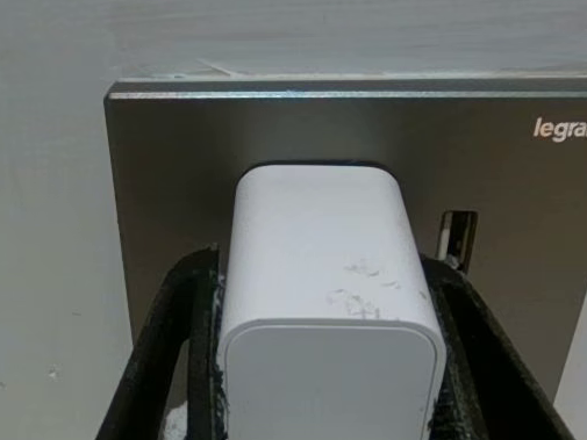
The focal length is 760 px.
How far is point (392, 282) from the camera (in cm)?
10.2
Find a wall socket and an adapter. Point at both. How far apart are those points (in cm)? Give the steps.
Wall socket: pixel (527, 193), depth ≈ 13.9 cm
Adapter: pixel (330, 369), depth ≈ 9.8 cm
Difference in the image plane ≈ 5.0 cm
Depth difference = 13.9 - 9.8 = 4.1 cm
Total distance = √(difference in the image plane² + depth difference²) = √(5.0² + 4.1²) = 6.5 cm
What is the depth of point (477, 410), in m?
0.09
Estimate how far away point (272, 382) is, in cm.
10.0
